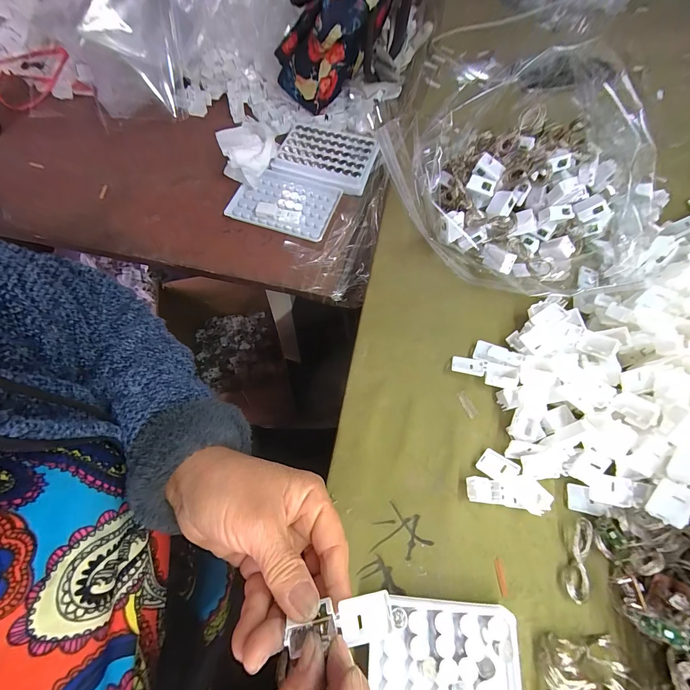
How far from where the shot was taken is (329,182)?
425 millimetres

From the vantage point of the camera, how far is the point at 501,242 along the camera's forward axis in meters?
0.33

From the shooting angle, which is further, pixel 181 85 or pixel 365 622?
pixel 181 85

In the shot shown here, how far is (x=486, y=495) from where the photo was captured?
0.832ft

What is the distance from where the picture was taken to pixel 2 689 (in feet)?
0.51

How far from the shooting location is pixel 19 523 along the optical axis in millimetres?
168

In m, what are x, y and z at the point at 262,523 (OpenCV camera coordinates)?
(-0.046, 0.100, 0.186)

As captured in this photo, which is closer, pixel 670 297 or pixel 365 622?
pixel 365 622

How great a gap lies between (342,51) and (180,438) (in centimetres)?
48.4

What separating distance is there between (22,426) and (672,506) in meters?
0.38

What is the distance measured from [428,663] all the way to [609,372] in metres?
0.24

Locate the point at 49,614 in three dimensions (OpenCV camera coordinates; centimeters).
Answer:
(-15.9, 14.5, 17.8)

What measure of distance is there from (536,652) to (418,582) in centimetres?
8.7

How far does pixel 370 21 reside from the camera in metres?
0.39

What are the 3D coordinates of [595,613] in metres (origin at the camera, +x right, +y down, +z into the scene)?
(0.176, 0.189, 0.233)

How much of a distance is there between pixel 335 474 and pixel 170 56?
61.0 centimetres

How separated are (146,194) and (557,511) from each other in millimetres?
566

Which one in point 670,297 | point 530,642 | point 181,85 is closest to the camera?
point 530,642

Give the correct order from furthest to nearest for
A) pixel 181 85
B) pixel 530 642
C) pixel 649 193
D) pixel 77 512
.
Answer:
pixel 181 85
pixel 649 193
pixel 530 642
pixel 77 512

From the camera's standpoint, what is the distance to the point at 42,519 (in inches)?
7.06

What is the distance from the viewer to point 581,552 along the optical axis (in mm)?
244

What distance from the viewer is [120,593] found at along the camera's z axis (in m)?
0.22

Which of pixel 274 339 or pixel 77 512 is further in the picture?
pixel 274 339
